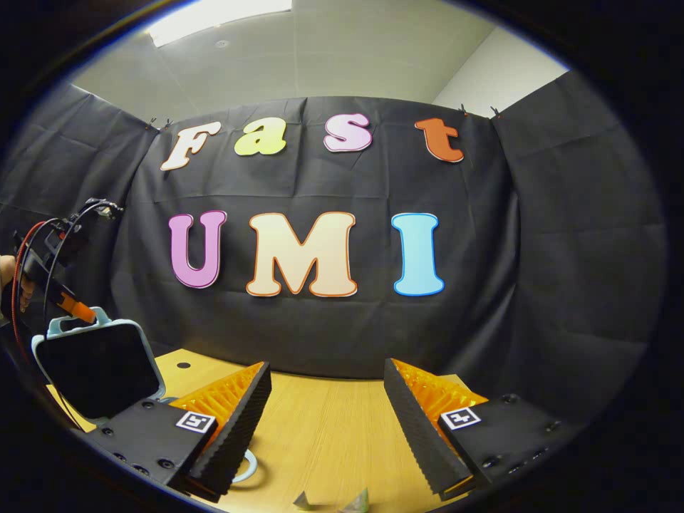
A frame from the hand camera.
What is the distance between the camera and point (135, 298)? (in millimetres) Approximately 665 millimetres.
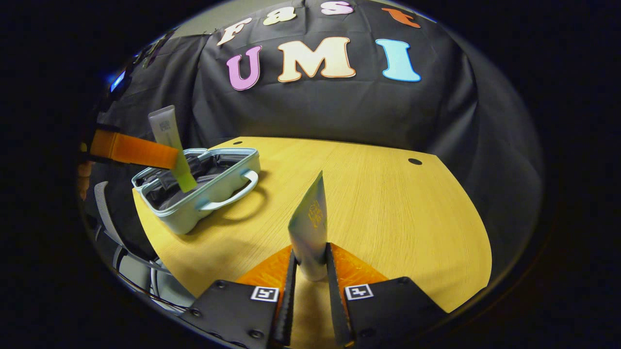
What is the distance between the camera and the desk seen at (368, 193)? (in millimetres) Approximately 339 millimetres.
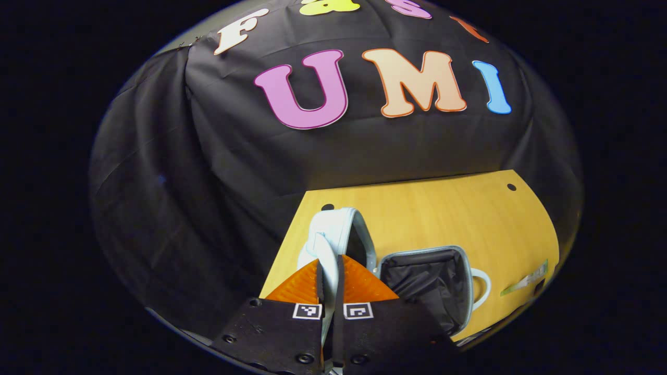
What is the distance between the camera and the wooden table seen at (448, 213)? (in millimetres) Approximately 464 millimetres.
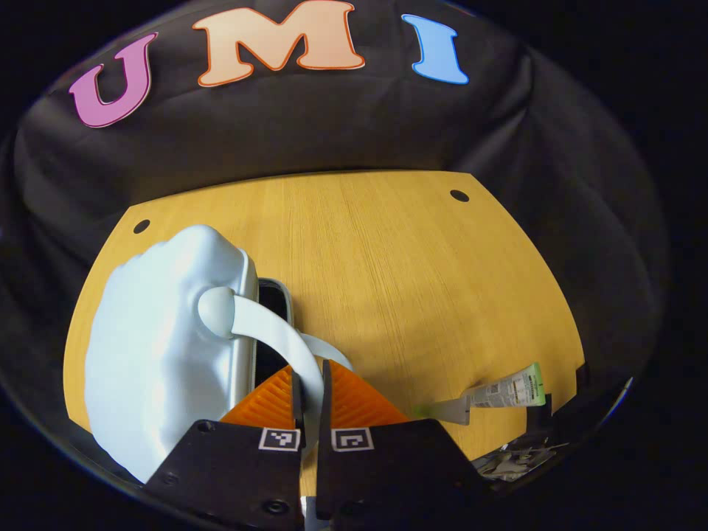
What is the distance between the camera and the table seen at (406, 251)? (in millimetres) Approximately 452 millimetres.
